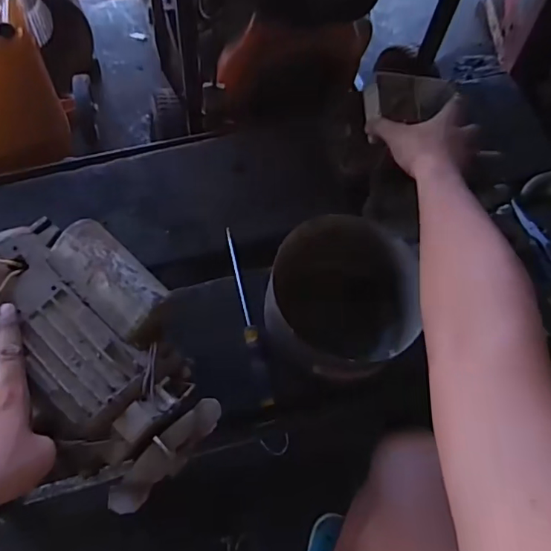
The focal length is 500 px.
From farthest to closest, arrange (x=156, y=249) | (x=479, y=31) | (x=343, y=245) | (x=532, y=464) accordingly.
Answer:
(x=479, y=31) > (x=156, y=249) > (x=343, y=245) > (x=532, y=464)

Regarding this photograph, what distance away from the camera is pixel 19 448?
371 millimetres

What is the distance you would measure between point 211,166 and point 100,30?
0.85m

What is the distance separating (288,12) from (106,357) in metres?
0.69

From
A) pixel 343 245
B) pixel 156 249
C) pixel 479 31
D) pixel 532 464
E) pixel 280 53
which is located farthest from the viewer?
pixel 479 31

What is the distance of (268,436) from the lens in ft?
3.13

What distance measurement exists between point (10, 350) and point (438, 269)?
393mm

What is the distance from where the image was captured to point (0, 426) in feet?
1.21

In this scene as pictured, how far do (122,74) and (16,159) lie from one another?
46.6cm

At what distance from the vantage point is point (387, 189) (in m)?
0.71

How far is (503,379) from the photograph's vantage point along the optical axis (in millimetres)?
359

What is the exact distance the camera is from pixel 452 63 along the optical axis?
4.536 ft

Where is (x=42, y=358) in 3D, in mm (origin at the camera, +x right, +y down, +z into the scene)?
(-216, 77, 442)

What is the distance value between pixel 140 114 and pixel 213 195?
62.4cm

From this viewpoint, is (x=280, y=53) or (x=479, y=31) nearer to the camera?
(x=280, y=53)

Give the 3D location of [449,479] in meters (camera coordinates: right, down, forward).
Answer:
(0.112, 0.133, 0.336)

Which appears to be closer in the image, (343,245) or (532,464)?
(532,464)

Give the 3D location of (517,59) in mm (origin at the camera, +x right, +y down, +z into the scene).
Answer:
(488, -440, 1059)

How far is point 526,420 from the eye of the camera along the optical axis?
332 mm

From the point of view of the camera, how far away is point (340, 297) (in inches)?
23.33

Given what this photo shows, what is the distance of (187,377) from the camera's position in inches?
21.68

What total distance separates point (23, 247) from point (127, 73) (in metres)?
0.92
